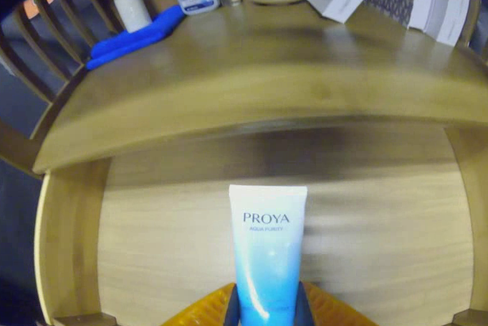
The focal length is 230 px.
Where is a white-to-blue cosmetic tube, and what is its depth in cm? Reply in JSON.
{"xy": [269, 315], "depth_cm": 11.1}
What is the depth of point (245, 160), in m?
0.240
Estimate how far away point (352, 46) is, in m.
0.163
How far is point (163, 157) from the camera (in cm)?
25.3
